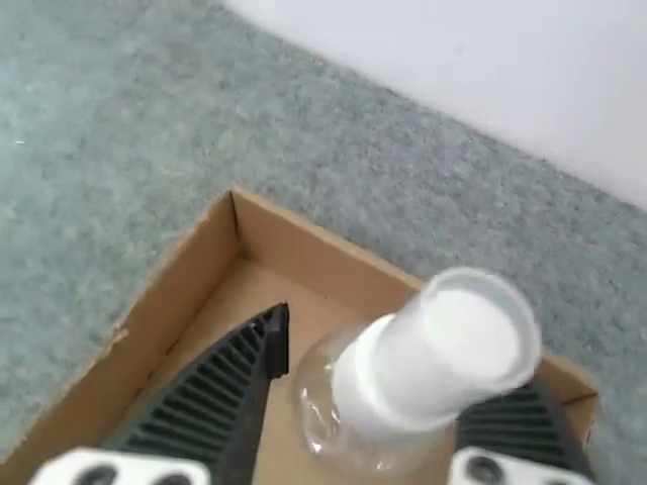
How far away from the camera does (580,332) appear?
0.747 feet

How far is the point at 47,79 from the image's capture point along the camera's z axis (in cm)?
26.1

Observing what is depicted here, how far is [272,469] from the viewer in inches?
7.63

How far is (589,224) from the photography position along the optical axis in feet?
0.835

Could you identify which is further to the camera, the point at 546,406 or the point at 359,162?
the point at 359,162

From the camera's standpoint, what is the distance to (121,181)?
0.237 metres

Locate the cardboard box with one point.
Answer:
(181, 292)

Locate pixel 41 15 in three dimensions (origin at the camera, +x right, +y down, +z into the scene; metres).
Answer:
(-0.181, -0.142, 0.282)

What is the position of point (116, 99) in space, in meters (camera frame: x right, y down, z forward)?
(-0.123, -0.082, 0.259)

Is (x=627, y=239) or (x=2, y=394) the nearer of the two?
(x=2, y=394)

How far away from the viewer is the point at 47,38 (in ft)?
0.900

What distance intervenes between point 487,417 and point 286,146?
0.197 m

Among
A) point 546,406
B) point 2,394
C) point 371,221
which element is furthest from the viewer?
point 371,221

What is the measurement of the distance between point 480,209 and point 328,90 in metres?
0.115

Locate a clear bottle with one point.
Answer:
[340,419]

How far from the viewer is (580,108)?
9.68 inches

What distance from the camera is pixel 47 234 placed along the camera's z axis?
0.221 meters

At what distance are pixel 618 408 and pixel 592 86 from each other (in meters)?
0.160

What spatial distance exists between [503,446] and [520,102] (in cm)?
22.2
